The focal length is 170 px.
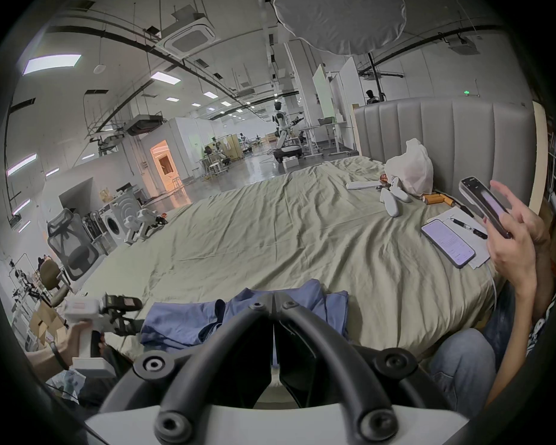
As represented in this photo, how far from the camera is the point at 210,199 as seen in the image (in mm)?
1151

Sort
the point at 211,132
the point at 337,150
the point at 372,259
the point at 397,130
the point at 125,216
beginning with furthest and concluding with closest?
the point at 211,132
the point at 337,150
the point at 125,216
the point at 397,130
the point at 372,259

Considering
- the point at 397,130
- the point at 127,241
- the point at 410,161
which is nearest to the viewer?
the point at 410,161

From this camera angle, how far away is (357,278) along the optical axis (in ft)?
1.03

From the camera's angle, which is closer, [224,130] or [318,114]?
[318,114]

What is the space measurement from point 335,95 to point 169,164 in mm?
7090

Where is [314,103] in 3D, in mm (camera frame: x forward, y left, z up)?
(4745, -1251, 4017)

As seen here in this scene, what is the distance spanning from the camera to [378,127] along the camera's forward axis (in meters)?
0.74

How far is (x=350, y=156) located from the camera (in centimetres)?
325.4

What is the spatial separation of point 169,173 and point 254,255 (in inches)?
322.02

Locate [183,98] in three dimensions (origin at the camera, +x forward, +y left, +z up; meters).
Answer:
(5.542, 4.277, 5.600)

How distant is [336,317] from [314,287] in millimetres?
73

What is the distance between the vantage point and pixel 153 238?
832 millimetres

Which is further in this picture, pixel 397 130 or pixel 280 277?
pixel 397 130

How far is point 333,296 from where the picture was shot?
273 millimetres

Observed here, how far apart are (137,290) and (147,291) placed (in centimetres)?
6.7

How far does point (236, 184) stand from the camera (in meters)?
3.73

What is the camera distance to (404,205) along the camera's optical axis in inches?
18.40

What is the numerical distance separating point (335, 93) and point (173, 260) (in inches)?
171.02

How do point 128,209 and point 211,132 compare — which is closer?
point 128,209

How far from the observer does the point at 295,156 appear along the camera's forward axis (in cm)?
355.3

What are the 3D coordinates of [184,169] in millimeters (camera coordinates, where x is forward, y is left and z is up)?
(6480, 4053, 2309)

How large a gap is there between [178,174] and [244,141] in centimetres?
328.4
